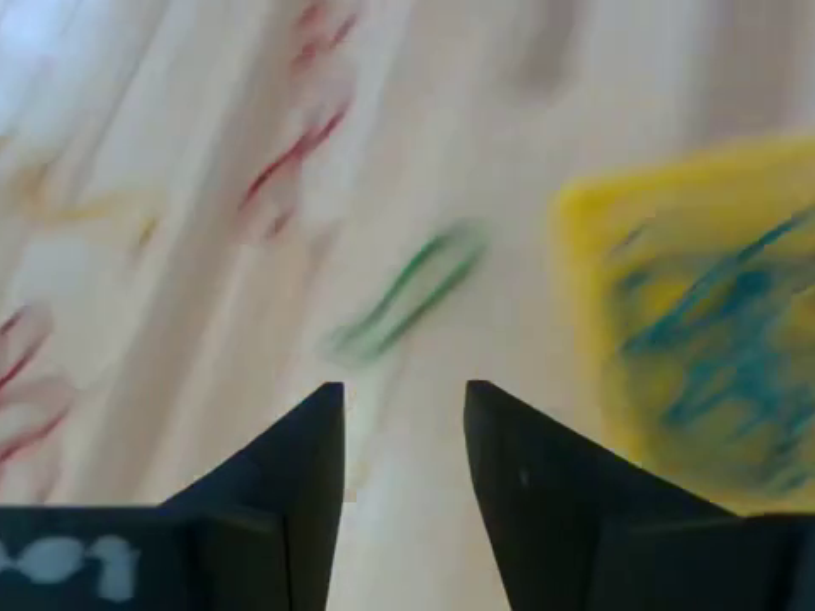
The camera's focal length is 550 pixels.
how far in front of the tool tip is the bin at (730,323), along the approach
Answer in cm. Roughly is fine. Just the number.
9
Do we move right or left to line up with the bin at (730,323)?
right
